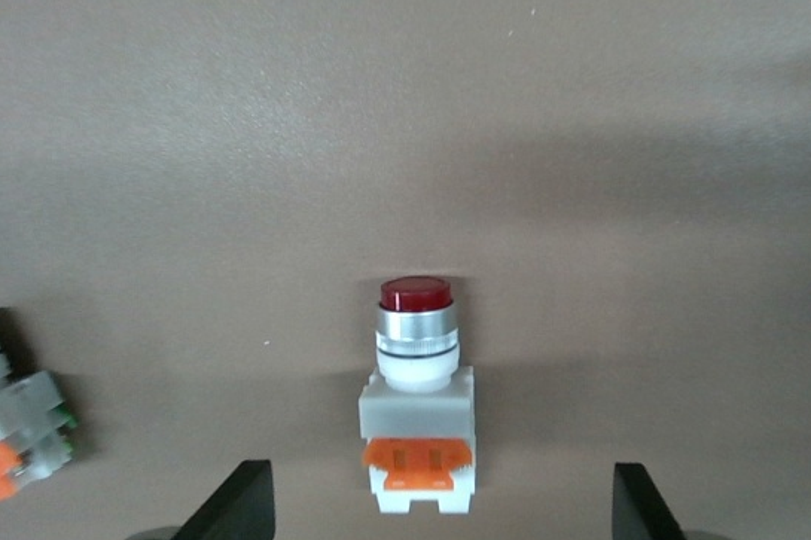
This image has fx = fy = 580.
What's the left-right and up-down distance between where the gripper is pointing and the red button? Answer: Left 0.4 in, up 2.2 in
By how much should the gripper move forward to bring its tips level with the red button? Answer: About 1.0 in
